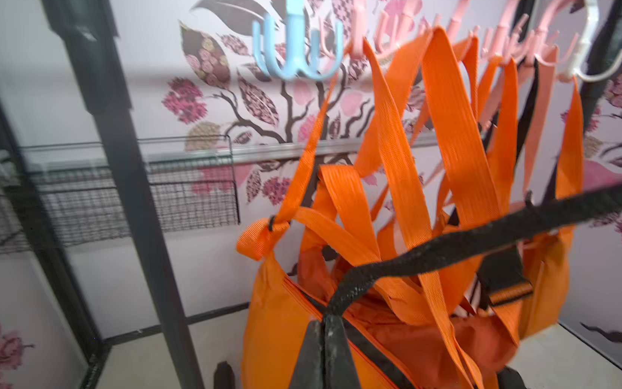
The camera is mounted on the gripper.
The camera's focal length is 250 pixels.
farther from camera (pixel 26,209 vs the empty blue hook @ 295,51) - Pixel 26,209
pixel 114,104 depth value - 17.0 cm
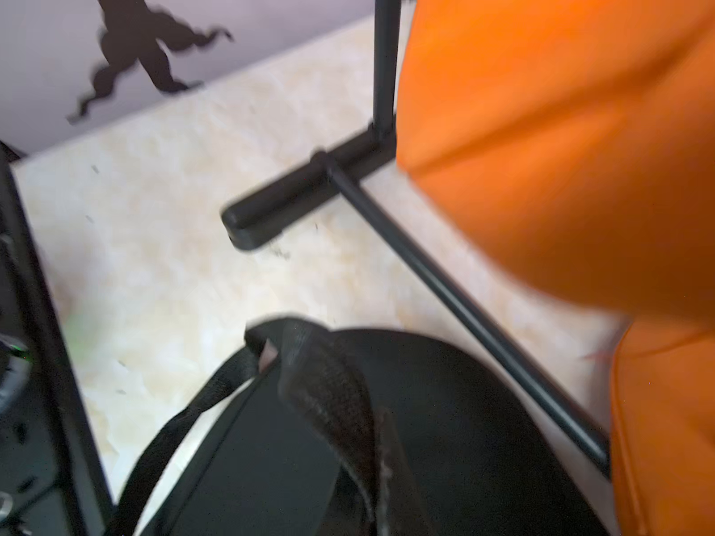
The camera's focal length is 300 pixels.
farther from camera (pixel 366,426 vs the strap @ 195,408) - The strap @ 195,408
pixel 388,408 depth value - 21.8 cm
